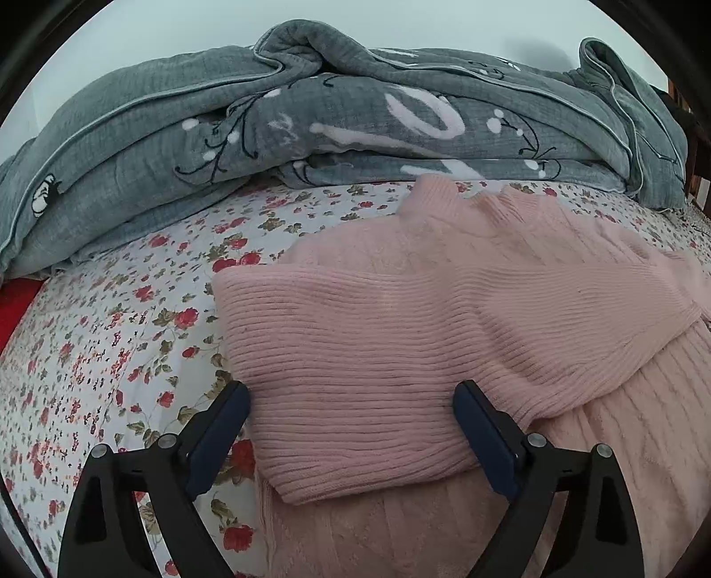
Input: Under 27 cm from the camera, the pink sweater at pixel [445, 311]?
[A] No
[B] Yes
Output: [B] Yes
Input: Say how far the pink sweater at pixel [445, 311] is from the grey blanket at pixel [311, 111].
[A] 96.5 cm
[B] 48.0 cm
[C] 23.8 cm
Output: [C] 23.8 cm
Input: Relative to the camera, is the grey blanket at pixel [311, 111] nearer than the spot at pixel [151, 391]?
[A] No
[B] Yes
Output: [A] No
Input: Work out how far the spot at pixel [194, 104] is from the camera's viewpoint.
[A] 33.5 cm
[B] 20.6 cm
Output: [B] 20.6 cm
